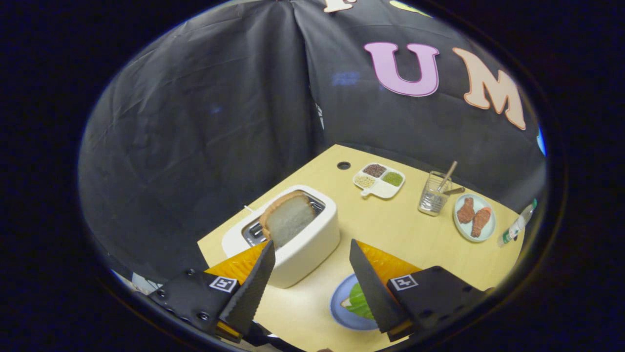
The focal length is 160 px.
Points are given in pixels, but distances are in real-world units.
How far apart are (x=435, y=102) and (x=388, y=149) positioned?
0.36 metres

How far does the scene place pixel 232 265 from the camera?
0.09 metres

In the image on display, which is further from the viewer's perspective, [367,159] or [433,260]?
[367,159]

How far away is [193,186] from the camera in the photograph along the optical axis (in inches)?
20.79

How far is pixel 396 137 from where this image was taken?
65.4 centimetres

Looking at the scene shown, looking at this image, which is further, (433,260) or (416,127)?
(416,127)

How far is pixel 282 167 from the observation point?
0.82 m

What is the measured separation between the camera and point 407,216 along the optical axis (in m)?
0.41

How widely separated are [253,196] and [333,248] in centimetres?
55.0

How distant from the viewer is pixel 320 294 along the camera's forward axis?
10.79 inches

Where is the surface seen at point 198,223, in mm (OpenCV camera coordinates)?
(-565, 225, 587)

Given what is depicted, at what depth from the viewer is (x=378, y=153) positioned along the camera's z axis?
2.514ft

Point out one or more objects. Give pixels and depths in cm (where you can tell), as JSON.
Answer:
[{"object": "wooden table", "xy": [390, 230], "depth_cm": 38.8}, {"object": "white toaster", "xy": [312, 239], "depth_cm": 23.8}, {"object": "blue plate", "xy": [342, 313]}, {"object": "bottle", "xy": [515, 227]}]

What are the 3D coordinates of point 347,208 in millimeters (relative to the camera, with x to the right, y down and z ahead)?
(91, 89, 473)

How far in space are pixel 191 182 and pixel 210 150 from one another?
0.568 ft

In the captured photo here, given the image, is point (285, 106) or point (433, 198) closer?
point (433, 198)

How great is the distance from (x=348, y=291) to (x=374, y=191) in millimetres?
346

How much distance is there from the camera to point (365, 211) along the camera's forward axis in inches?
17.84
